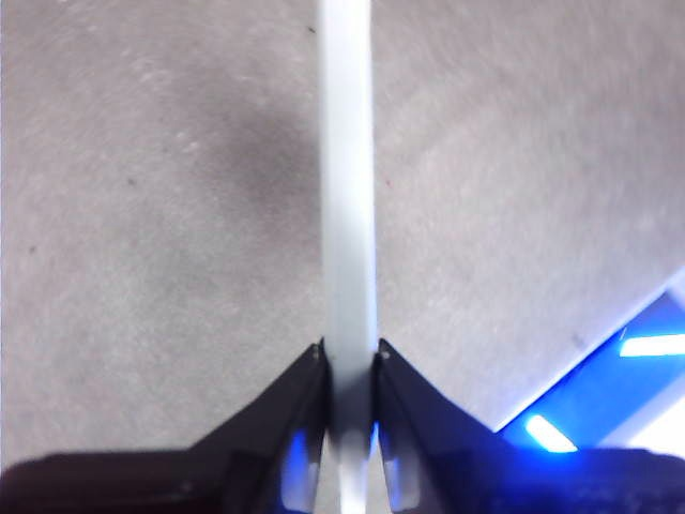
Can you tell how far pixel column 542, row 102 is from the camera? Answer: 29.0 centimetres
Find the distance between pixel column 644, row 246 and the camera. Answer: 27.6 centimetres
Distance of pixel column 307, row 25 from the lens? Answer: 30.7 centimetres
Say whether pixel column 227, row 289 is located less than 10 centimetres from the camera that shot this. (Y/N) Answer: N
